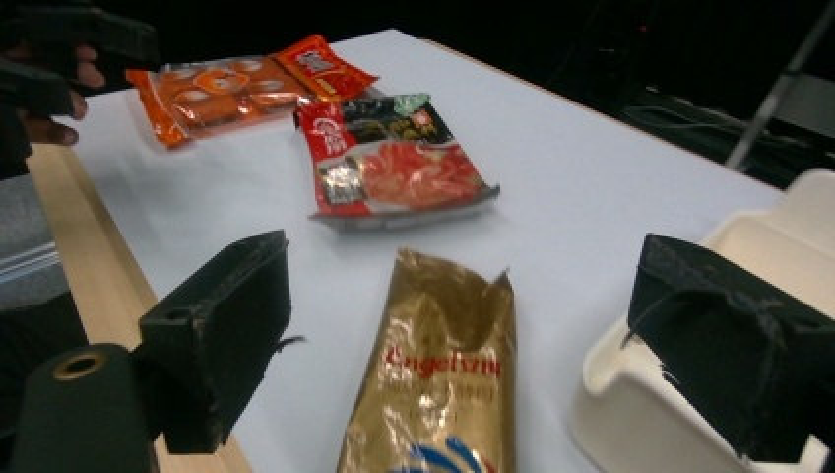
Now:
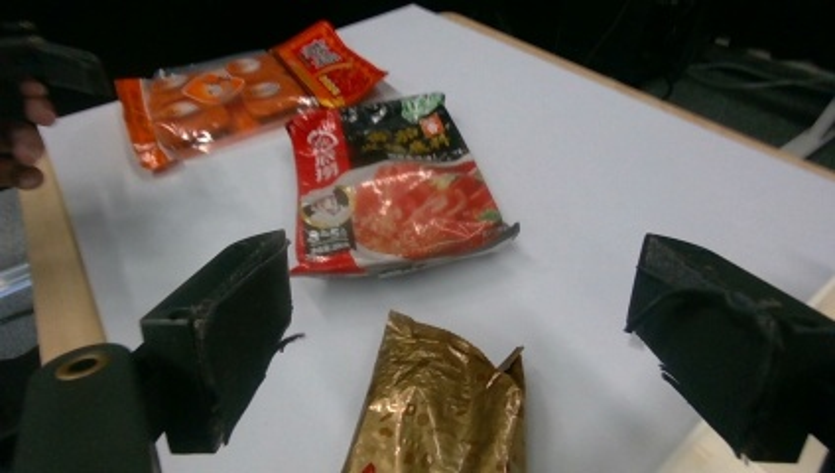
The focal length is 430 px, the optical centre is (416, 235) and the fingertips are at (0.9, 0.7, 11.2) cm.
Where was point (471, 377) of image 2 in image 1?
[469, 290]
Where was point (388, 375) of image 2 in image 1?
[403, 288]
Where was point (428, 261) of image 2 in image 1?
[424, 215]
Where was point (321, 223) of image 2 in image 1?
[337, 181]
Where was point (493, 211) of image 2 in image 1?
[477, 178]
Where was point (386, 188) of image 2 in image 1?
[389, 158]
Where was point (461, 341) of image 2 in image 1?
[458, 268]
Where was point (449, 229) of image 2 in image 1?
[444, 188]
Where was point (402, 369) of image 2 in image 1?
[414, 285]
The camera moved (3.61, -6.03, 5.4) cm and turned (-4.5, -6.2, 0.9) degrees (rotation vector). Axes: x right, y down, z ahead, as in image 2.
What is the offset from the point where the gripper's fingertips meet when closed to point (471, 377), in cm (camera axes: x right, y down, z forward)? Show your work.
In image 1: (469, 290)
Lens distortion: small
With the camera's turn undone = (469, 290) rotated by (4.5, 6.2, -0.9) degrees = (517, 255)
Parallax in y = 255 - 377 = -122 px
Pixels from centre = 255 - 235 = 20 px
Depth = (focal length * move down - pixels from centre * move ahead) / parallax = (430 * (-6.03) - 20 * 5.4) / (-122) = (-2592.9 - 108) / (-122) = -2700.9 / (-122) = 22.1 cm
Right of the camera = (x - centre x) * depth / focal length = (471 - 416) * 22.1 / 430 = 2.8 cm
Down from the camera = (y - centre y) * depth / focal length = (377 - 235) * 22.1 / 430 = 7.3 cm
Offset = (right, down, depth) - fingertips = (2.8, 7.3, 22.1) - (0.9, 0.7, 11.2) = (1.9, 6.6, 10.9) cm
Between the fingers? no
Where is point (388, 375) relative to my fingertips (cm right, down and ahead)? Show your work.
In image 1: (403, 288)
Lens distortion: small
With the camera's turn undone = (403, 288) rotated by (4.5, 6.2, -0.9) degrees = (450, 254)
Parallax in y = 254 - 375 = -121 px
Pixels from centre = 254 - 235 = 19 px
Depth = (focal length * move down - pixels from centre * move ahead) / parallax = (430 * (-6.03) - 19 * 5.4) / (-121) = (-2592.9 - 102.6) / (-121) = -2695.5 / (-121) = 22.3 cm
Right of the camera = (x - centre x) * depth / focal length = (388 - 416) * 22.3 / 430 = -1.5 cm
Down from the camera = (y - centre y) * depth / focal length = (375 - 235) * 22.3 / 430 = 7.3 cm
Offset = (right, down, depth) - fingertips = (-1.5, 7.3, 22.3) - (0.9, 0.7, 11.2) = (-2.4, 6.6, 11.1) cm
Between the fingers? no
